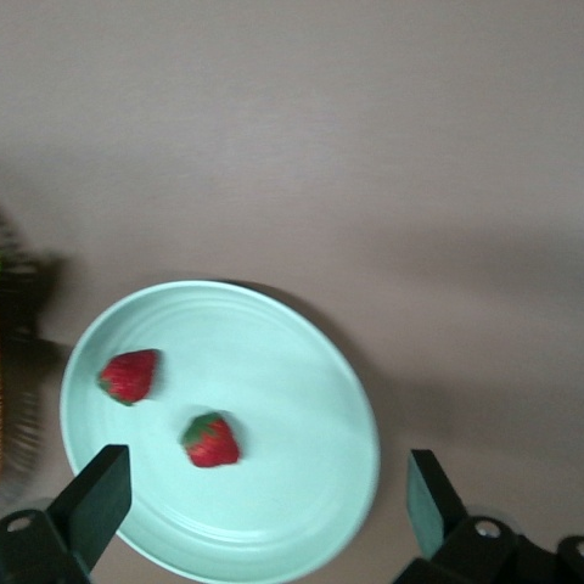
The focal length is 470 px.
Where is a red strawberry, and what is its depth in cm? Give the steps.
Location: (211, 444)
Edge pixels: (198, 416), (218, 465)
Size in pixels = √((218 - 198)² + (465 - 416)²) = 53 px
Actual size ≈ 3.1 cm
Depth = focal length × actual size / size in pixels = 470 × 3.1 / 53 = 27.5 cm
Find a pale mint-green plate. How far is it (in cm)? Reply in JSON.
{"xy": [267, 517], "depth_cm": 30.4}
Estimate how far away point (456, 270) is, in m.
0.255
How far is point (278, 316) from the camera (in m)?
0.268
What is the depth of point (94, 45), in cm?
27.0
